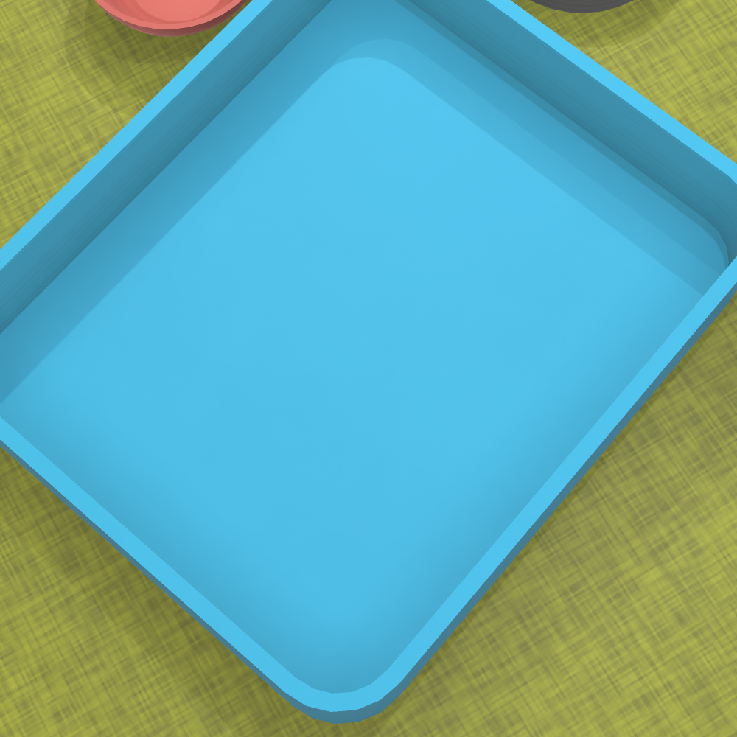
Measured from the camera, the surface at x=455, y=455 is 693 millimetres away.
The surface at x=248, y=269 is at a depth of 724 millimetres.
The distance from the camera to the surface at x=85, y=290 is 721 millimetres.
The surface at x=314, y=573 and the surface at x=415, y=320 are 131 millimetres apart.
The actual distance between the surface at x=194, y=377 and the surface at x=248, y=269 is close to 60 millimetres.
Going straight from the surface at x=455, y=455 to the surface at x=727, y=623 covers 143 millimetres.
